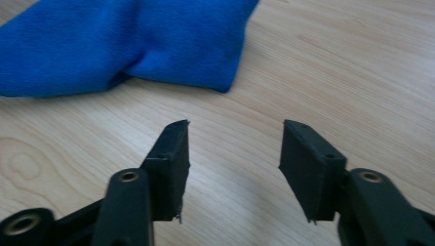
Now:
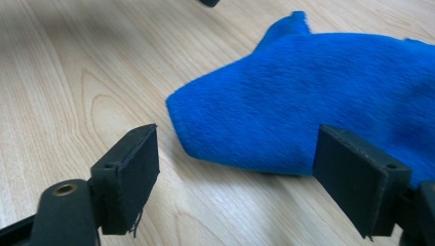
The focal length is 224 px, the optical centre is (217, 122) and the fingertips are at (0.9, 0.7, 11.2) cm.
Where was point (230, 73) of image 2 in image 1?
[8, 25]
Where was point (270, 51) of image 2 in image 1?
[36, 4]
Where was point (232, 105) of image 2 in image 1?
[16, 48]
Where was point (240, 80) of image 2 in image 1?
[17, 28]
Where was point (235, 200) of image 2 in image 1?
[50, 121]
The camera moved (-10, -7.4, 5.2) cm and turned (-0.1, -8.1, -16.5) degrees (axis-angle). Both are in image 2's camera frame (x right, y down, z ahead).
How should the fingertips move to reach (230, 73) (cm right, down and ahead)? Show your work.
Same point in image 1: (8, 25)
Lens distortion: small
Corrected for the turn = (8, 25) rotated by (0.1, 8.1, 16.5) degrees = (91, -11)
Shift in x = 91 − 230 = -139 px
Pixels from centre = 91 − 217 = -126 px
Depth = (focal length × move right − pixels from centre × move ahead) ÷ shift = (224 × (-10) − (-126) × 5.2) ÷ (-139) = (-2240 − (-655.2)) ÷ (-139) = -1584.8 ÷ (-139) = 11.4 cm
Right of the camera = (x − centre x) × depth ÷ focal length = (230 − 217) × 11.4 ÷ 224 = 0.7 cm
Down from the camera = (y − centre y) × depth ÷ focal length = (73 − 122) × 11.4 ÷ 224 = -2.5 cm
From the fingertips = (right, down, depth) − fingertips = (0.7, -2.5, 11.4) − (0.9, 0.7, 11.2) = (-0.2, -3.2, 0.2) cm
If I closed now, would that point be between the fingertips? no
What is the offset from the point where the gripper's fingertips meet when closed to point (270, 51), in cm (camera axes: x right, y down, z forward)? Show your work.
Same point in image 1: (36, 4)
Lens distortion: small
Corrected for the turn = (36, 4) rotated by (0.1, 8.1, 16.5) degrees = (119, -25)
Shift in x = 119 − 270 = -151 px
Pixels from centre = 119 − 217 = -98 px
Depth = (focal length × move right − pixels from centre × move ahead) ÷ shift = (224 × (-10) − (-98) × 5.2) ÷ (-151) = (-2240 − (-509.6)) ÷ (-151) = -1730.4 ÷ (-151) = 11.5 cm
Right of the camera = (x − centre x) × depth ÷ focal length = (270 − 217) × 11.5 ÷ 224 = 2.7 cm
Down from the camera = (y − centre y) × depth ÷ focal length = (51 − 122) × 11.5 ÷ 224 = -3.6 cm
From the fingertips = (right, down, depth) − fingertips = (2.7, -3.6, 11.5) − (0.9, 0.7, 11.2) = (1.8, -4.3, 0.3) cm
If I closed now, would that point be between the fingertips? no
